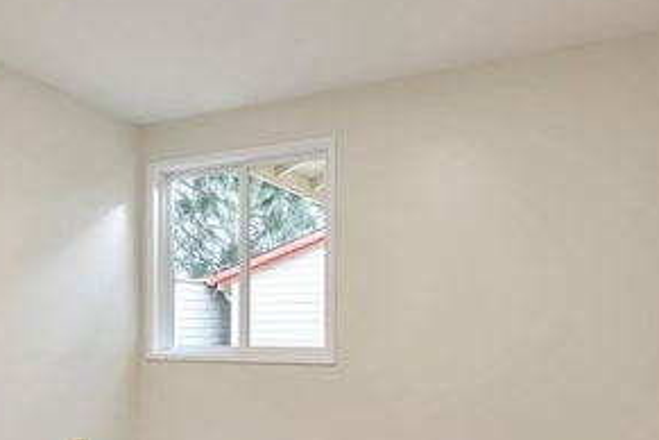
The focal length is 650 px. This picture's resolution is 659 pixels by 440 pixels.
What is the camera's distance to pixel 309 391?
3767 millimetres

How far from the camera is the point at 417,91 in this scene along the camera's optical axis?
12.5 ft

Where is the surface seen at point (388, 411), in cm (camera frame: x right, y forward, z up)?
(32, 356, -107)

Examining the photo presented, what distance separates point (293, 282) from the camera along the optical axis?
4006 millimetres

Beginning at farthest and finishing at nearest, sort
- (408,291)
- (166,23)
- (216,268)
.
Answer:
(216,268) > (408,291) > (166,23)

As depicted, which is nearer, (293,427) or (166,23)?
(166,23)

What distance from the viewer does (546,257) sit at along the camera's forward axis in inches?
134

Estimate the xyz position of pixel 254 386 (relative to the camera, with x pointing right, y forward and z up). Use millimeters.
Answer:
(-469, 3905, -1034)

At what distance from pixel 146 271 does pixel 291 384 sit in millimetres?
1298

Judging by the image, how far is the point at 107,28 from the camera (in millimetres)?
3073

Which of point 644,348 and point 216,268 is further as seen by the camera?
point 216,268

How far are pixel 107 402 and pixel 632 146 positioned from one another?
3215 mm

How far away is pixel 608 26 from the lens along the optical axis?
10.9 feet

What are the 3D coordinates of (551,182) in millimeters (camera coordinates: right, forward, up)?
(1079, 3453, 158)

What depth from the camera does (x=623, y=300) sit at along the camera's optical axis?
3.24 meters

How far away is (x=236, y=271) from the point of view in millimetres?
4203

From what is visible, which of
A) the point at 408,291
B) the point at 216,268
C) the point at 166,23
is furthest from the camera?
the point at 216,268

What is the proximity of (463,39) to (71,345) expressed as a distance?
266cm

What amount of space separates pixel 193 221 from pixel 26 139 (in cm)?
124

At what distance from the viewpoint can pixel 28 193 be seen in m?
3.46

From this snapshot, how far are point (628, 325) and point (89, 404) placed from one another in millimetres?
2963

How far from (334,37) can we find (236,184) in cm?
134

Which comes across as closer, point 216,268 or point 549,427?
point 549,427
